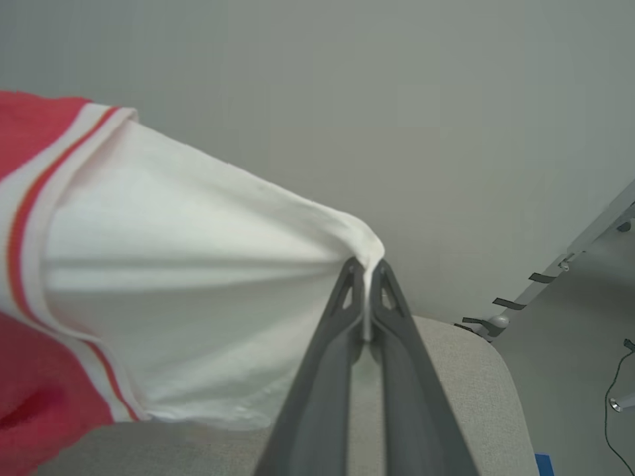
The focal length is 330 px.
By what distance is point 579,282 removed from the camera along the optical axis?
4.333 feet

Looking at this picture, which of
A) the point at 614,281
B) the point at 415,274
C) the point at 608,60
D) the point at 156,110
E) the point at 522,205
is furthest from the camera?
the point at 614,281

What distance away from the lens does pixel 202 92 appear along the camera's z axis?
45.7 centimetres

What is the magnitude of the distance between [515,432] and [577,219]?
11.86 inches

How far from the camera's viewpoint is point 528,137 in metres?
0.372

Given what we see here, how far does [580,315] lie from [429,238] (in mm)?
1119

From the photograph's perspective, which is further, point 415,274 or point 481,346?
point 415,274

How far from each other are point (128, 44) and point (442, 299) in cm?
63.7

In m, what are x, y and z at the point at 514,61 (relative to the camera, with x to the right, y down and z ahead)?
(0.214, -0.194, 0.328)

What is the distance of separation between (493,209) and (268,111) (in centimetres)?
34.9

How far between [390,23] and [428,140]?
5.61 inches

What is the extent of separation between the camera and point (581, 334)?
1.096m

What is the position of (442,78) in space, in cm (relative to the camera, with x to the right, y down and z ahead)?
(14.5, -18.5, 35.9)

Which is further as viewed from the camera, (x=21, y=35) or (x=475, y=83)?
(x=21, y=35)

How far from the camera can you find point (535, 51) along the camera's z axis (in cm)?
31.7

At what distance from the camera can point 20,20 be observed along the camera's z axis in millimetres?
466

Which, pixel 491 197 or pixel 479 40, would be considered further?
pixel 491 197

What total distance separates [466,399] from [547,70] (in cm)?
39.4

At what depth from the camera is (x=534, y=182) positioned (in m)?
0.407

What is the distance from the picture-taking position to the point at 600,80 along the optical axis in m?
0.314

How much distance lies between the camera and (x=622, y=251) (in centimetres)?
150.6

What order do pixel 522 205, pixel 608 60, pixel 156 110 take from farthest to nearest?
pixel 156 110, pixel 522 205, pixel 608 60

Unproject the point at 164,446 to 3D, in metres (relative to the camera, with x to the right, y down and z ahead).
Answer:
(-0.135, 0.185, 0.300)
